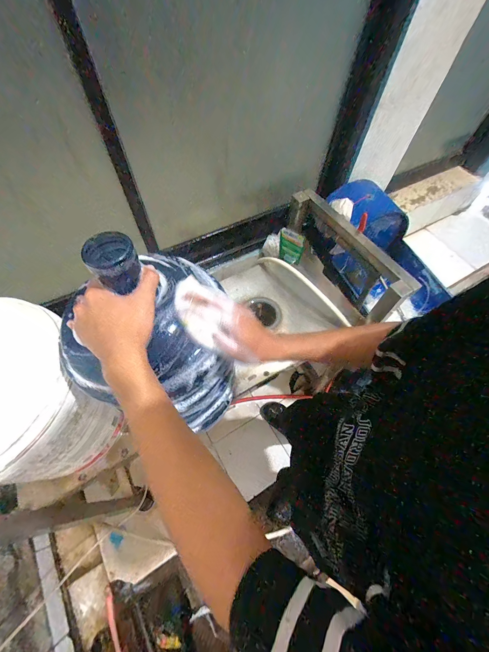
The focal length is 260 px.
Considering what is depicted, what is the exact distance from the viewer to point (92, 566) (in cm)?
113.5

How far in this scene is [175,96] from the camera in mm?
772

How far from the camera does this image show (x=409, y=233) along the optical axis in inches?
68.00

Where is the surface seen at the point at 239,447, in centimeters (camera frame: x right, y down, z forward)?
(-2.5, 61.5, 133.7)

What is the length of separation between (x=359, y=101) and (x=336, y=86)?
0.082 m

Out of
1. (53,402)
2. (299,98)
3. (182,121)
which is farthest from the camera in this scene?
(182,121)

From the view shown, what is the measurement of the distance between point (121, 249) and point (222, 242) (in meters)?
0.686

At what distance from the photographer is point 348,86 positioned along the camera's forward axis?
60.0cm

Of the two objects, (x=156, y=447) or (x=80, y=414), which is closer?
(x=156, y=447)

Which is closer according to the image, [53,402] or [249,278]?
[53,402]

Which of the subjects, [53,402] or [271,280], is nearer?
[53,402]

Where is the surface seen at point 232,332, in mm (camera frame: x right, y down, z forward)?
(-16, 9, 356)

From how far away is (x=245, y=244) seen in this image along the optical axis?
0.972m

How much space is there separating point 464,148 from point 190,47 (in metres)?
1.472

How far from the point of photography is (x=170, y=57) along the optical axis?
67.2cm

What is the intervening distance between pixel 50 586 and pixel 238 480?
2.587 ft

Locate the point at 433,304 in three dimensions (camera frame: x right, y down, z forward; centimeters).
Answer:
(63.4, -7.3, 88.4)

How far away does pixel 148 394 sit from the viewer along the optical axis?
0.884ft

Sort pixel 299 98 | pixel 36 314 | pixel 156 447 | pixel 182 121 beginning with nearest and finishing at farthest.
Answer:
pixel 156 447, pixel 36 314, pixel 299 98, pixel 182 121

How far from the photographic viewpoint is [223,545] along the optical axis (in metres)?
0.224

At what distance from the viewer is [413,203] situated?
1455 millimetres

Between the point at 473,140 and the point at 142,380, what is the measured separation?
182.1 cm

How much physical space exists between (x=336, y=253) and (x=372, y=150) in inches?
23.21
